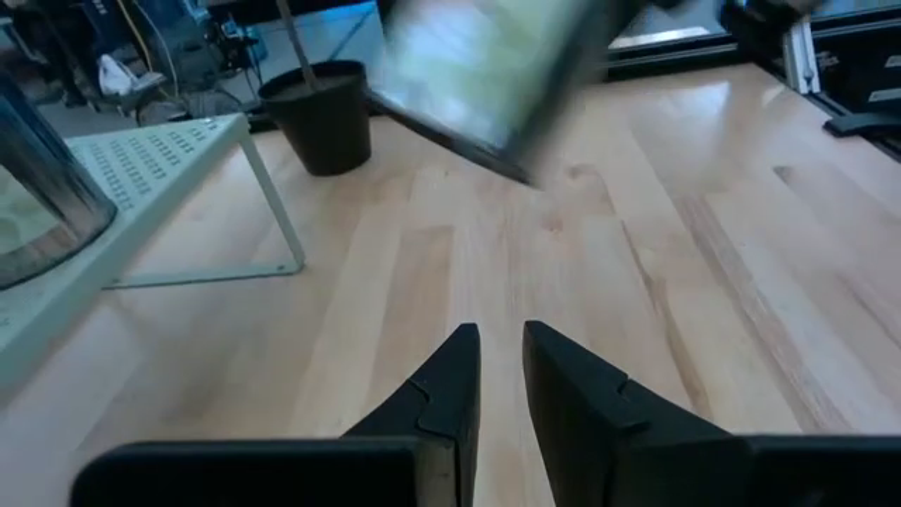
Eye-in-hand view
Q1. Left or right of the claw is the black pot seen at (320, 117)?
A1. left

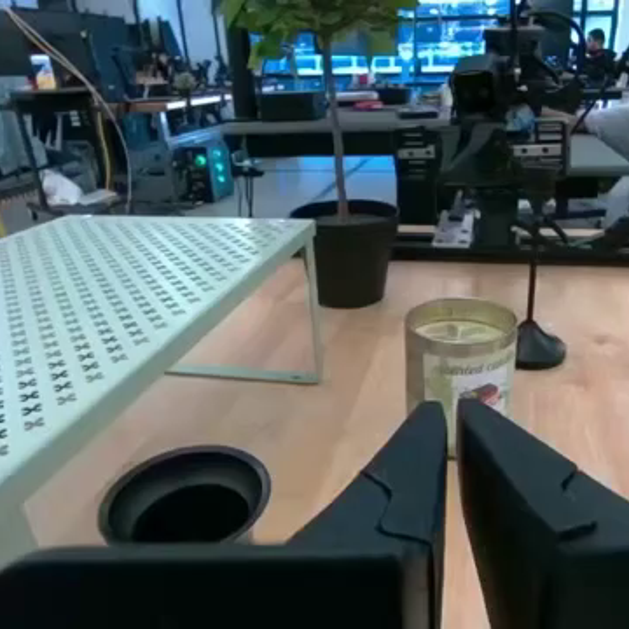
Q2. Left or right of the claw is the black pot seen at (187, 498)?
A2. left

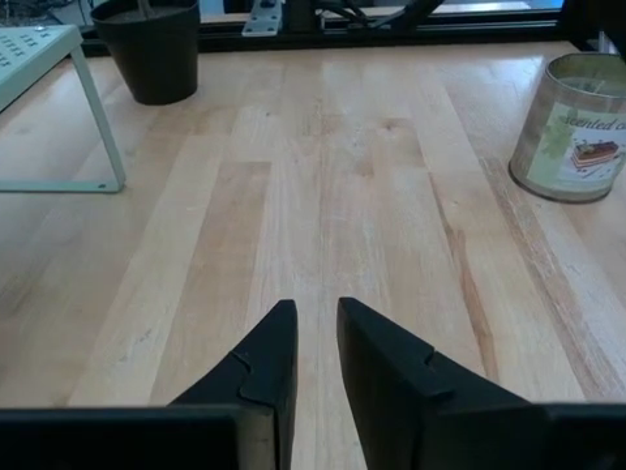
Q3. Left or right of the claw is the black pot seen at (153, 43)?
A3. left

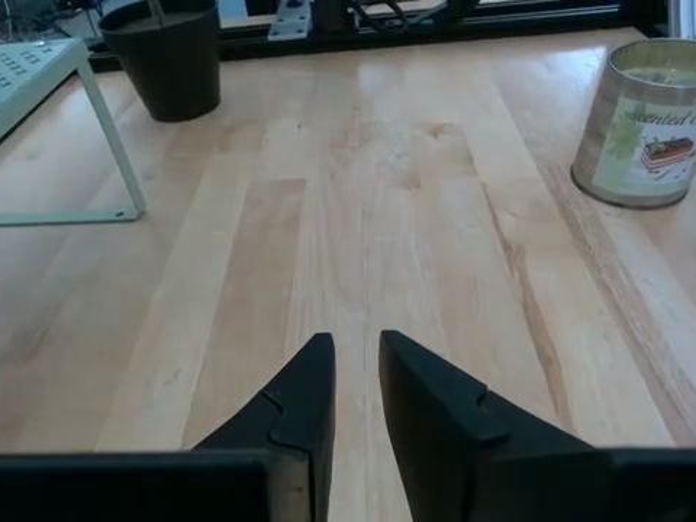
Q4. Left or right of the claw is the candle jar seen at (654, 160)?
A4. right

